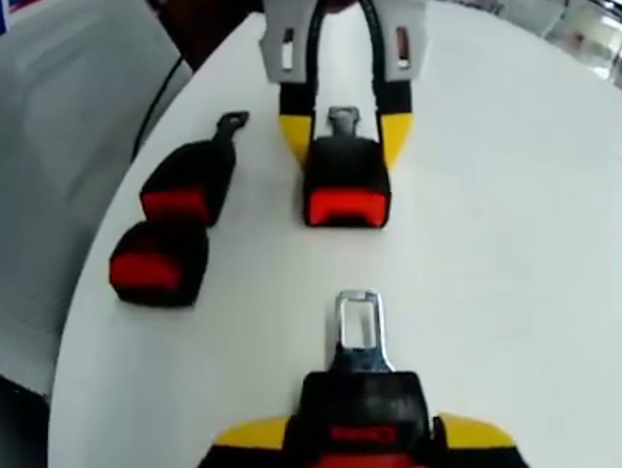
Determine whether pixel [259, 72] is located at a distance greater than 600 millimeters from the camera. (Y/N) N
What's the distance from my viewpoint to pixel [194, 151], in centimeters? 21.5 centimeters
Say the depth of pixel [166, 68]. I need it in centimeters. 38.8 centimeters
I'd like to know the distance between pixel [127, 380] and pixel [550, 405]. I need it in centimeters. 22.0 centimeters
